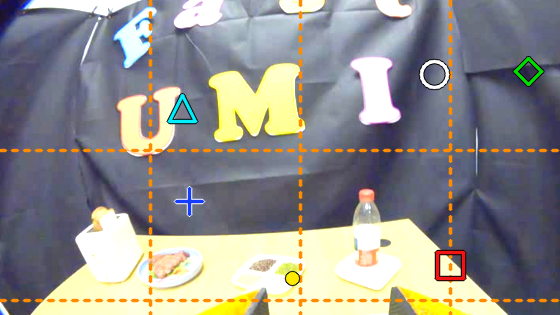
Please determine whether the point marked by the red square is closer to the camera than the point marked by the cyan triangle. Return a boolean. True
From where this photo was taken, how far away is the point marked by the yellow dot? It's 516 millimetres away.
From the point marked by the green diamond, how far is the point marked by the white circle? Somewhere around 410 millimetres.
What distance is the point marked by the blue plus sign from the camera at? I'd say 967 millimetres.
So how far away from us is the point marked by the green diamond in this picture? Its depth is about 461 millimetres.
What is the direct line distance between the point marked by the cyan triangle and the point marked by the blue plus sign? They're about 422 millimetres apart.
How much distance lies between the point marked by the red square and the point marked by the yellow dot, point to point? I'd say 376 millimetres.
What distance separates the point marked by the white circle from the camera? I'd say 835 millimetres.
